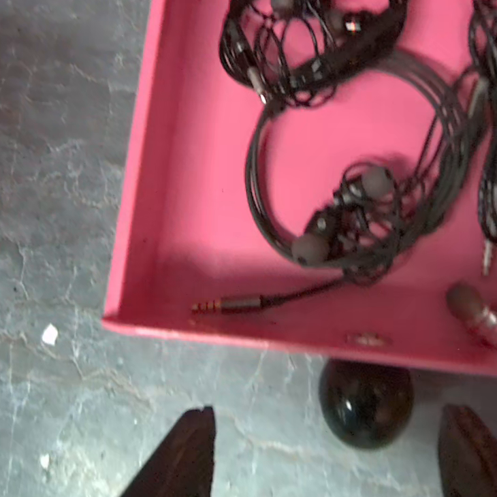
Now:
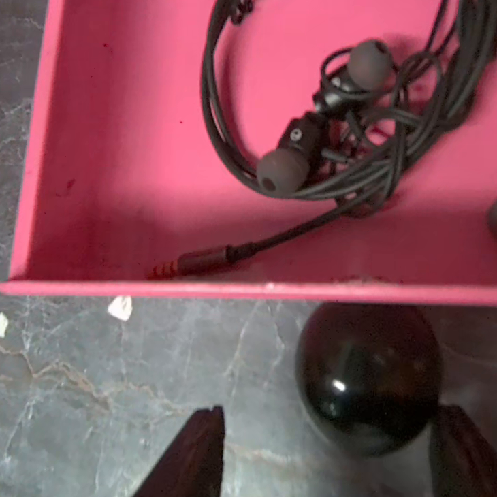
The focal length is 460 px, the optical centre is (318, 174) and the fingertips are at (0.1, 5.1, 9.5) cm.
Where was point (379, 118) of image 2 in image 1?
[380, 218]
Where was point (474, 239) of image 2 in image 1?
[436, 309]
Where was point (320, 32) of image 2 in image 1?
[337, 141]
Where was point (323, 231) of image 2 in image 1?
[333, 292]
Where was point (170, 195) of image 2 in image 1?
[212, 248]
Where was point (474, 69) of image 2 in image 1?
[448, 196]
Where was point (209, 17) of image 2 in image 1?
[256, 119]
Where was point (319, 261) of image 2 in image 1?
[329, 315]
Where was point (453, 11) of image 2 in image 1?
[434, 147]
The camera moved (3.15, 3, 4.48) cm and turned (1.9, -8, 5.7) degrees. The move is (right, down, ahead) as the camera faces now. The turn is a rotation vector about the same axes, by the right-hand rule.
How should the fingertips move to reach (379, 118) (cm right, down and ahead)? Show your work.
In image 1: (380, 218)
Lens distortion: small
With the camera's turn undone = (380, 218) rotated by (-1.9, 8, -5.7) degrees = (452, 225)
Parallax in y = 225 - 118 = 107 px
Pixels from centre = 225 - 174 = 51 px
Depth = (focal length · move down - pixels from centre · move ahead) / parallax = (460 · 3 - 51 · 4.48) / 107 = (1380 - 228.48) / 107 = 1151.52 / 107 = 10.8 cm
Right of the camera = (x - centre x) · depth / focal length = (379 - 318) · 10.8 / 460 = 1.4 cm
Down from the camera = (y - centre y) · depth / focal length = (118 - 174) · 10.8 / 460 = -1.3 cm
Offset = (right, down, depth) - fingertips = (1.4, -1.3, 10.8) - (0.1, 5.1, 9.5) = (1.3, -6.4, 1.3) cm
Would the fingertips close on that exact spot? no
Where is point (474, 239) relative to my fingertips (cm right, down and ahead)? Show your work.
In image 1: (436, 309)
Lens distortion: small, but non-square pixels can throw off triangulation
Depth ≈ 11.0 cm
Right of the camera = (x - centre x) · depth / focal length = (474 - 318) · 11.0 / 460 = 3.7 cm
Down from the camera = (y - centre y) · depth / focal length = (239 - 174) · 11.0 / 460 = 1.6 cm
Offset = (right, down, depth) - fingertips = (3.7, 1.6, 11.0) - (0.1, 5.1, 9.5) = (3.6, -3.5, 1.5) cm
Would the fingertips close on that exact spot? no
